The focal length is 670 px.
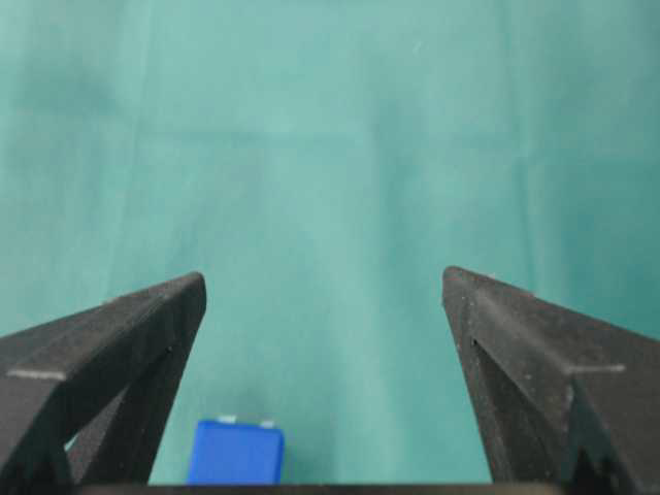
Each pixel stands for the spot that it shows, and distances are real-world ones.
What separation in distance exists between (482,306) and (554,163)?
0.332 m

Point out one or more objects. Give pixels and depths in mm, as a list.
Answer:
- teal-green cloth [330, 155]: 418 mm

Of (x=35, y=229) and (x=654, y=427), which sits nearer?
(x=654, y=427)

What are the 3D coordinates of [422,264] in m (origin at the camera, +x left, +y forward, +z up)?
(-0.059, 0.404, -0.004)

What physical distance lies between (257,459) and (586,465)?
24.5 centimetres

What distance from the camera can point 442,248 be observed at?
0.408m

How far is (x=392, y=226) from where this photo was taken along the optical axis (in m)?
0.409

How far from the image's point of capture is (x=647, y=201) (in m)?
0.425

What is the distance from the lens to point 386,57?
0.439 meters

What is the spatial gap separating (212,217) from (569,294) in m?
0.219

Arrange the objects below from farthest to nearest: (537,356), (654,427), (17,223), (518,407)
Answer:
(17,223)
(518,407)
(537,356)
(654,427)

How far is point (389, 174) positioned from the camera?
0.418m

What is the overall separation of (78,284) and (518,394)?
300 millimetres

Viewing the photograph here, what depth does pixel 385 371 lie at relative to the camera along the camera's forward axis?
1.253ft

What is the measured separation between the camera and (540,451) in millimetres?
118

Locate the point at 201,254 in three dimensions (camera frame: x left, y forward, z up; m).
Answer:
(0.071, 0.390, 0.002)

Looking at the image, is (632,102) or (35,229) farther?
(632,102)

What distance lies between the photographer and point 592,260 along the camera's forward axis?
412 millimetres
